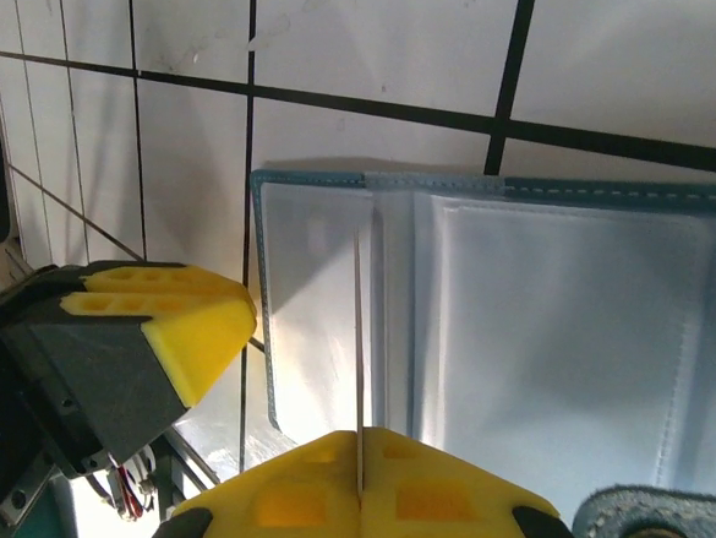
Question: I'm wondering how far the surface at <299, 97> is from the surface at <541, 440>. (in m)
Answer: Approx. 0.121 m.

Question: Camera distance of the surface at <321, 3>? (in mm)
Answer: Approx. 142 mm.

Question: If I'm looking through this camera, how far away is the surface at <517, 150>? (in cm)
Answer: Approx. 10.9 cm.

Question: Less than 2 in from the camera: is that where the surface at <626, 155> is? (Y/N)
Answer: N.

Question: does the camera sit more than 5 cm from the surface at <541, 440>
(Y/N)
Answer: Y.

